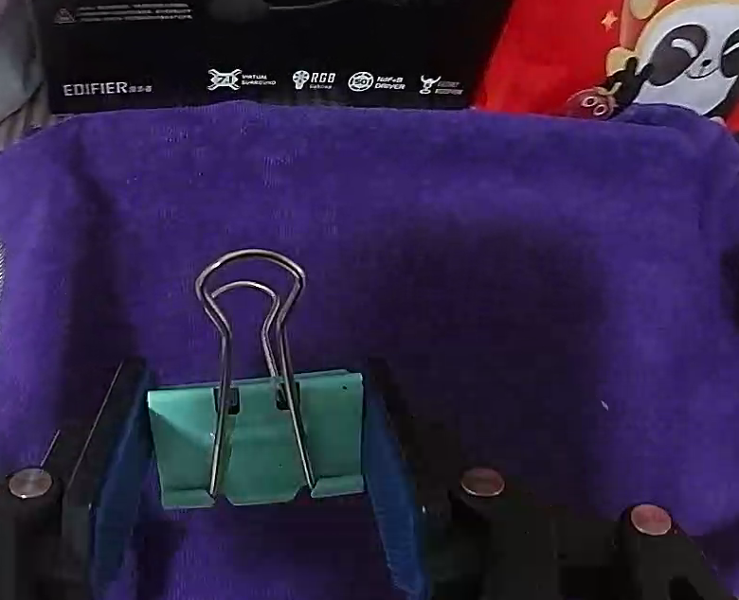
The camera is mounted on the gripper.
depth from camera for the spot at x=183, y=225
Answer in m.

0.201 m

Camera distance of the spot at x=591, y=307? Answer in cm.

23.8 cm

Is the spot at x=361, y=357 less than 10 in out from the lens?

Yep

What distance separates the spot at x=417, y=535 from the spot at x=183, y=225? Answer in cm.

15.9 cm

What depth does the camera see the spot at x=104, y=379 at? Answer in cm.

16.0 cm

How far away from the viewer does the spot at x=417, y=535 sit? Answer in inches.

2.9 in

